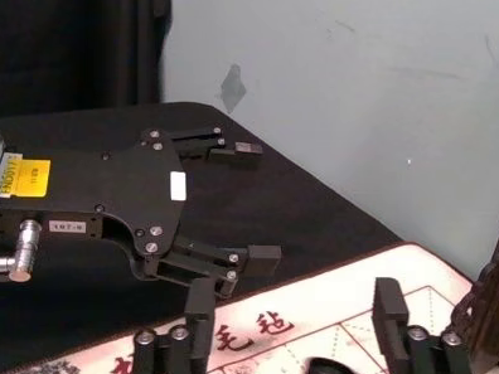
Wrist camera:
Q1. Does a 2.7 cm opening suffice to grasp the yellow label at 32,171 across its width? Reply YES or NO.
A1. YES

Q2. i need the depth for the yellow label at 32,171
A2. 10.1 in

